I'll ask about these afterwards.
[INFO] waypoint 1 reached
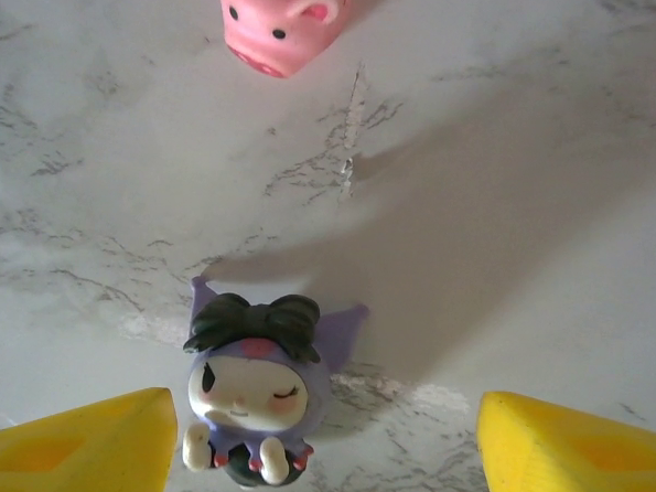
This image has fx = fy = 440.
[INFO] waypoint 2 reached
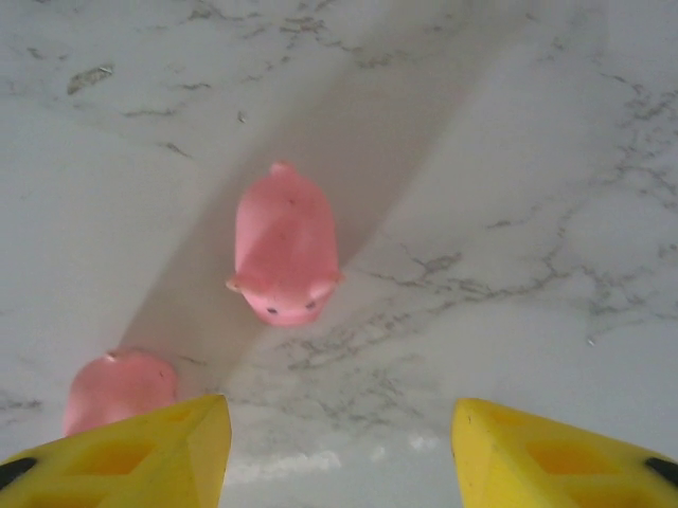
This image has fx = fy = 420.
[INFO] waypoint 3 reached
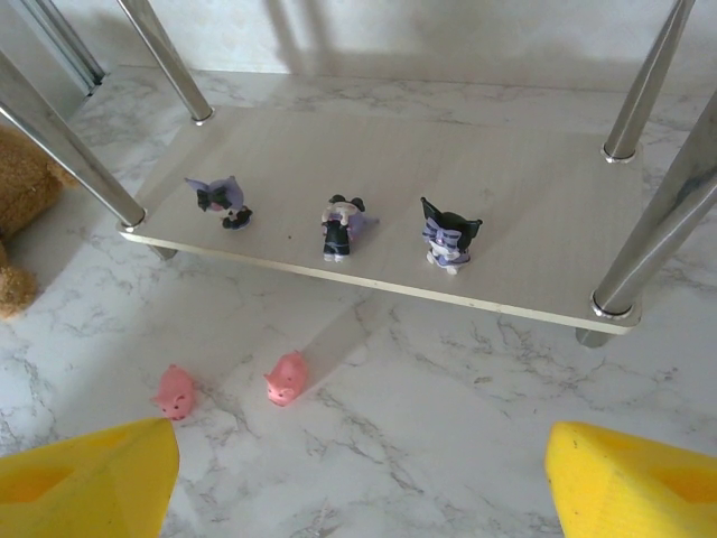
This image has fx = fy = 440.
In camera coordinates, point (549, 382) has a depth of 37.7 cm.
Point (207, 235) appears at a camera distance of 43.9 cm.
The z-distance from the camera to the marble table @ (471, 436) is 36.6 cm.
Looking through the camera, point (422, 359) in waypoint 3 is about 40.6 cm away.
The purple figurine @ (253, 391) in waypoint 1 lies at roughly 9.4 cm from the camera.
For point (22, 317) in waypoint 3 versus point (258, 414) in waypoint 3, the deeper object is point (22, 317) in waypoint 3.
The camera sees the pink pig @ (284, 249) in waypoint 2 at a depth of 11.6 cm.
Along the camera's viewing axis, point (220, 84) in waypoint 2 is 13.6 cm out.
